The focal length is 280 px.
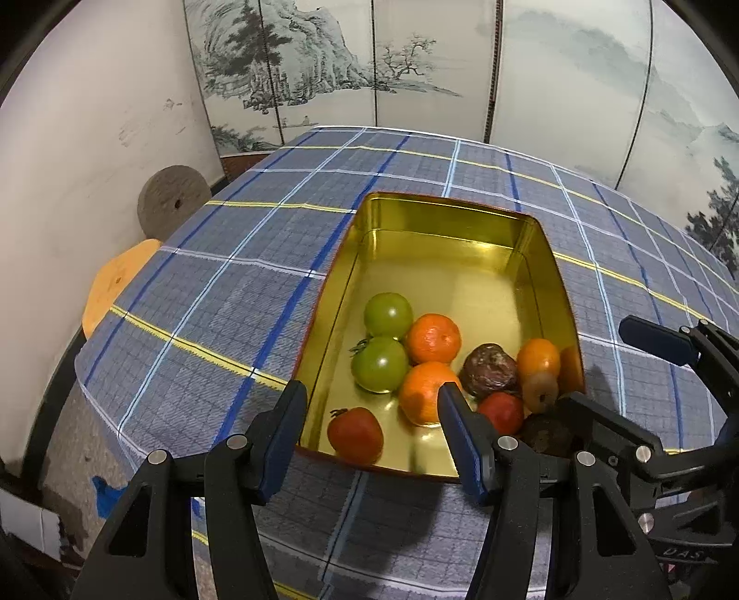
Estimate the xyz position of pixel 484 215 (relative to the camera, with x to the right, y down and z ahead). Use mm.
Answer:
(113, -96, 252)

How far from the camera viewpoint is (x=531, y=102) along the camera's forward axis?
0.566m

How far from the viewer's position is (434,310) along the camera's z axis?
0.232 metres

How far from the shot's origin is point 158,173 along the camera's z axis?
3.288ft

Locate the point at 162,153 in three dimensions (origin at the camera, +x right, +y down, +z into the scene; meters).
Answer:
(-1.096, -0.838, 1.020)

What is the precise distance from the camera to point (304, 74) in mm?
869

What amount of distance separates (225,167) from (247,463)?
184.2 centimetres

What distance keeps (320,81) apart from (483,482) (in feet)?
4.372

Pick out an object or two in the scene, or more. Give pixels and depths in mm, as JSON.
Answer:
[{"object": "dark wrinkled fruit", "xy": [490, 376], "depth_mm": 171}]

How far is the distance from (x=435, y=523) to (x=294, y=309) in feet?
0.650

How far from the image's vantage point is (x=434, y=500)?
14.5 centimetres

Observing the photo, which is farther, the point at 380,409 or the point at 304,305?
the point at 304,305

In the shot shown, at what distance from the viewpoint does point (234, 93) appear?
3.221 ft

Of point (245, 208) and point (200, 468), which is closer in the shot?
point (200, 468)

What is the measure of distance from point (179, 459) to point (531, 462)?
0.106 meters

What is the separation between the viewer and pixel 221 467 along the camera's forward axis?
0.201ft

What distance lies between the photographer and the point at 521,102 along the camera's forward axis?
0.583 m

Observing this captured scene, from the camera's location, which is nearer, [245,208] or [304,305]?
[304,305]
